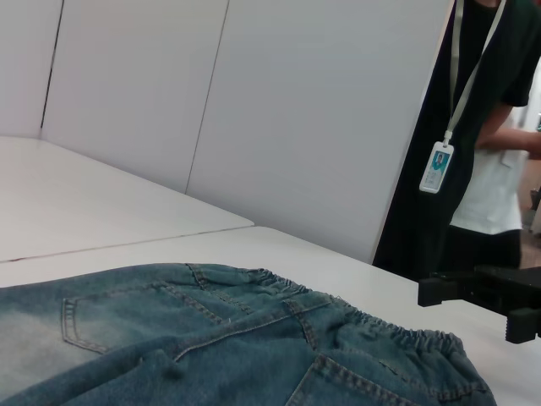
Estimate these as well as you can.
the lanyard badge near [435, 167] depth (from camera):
87.6 centimetres
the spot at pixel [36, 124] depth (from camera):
108.9 centimetres
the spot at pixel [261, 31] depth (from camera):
89.3 centimetres
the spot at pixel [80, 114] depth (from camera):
106.0 centimetres
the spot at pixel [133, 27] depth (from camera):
99.6 centimetres
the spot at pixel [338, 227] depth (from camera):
85.8 centimetres
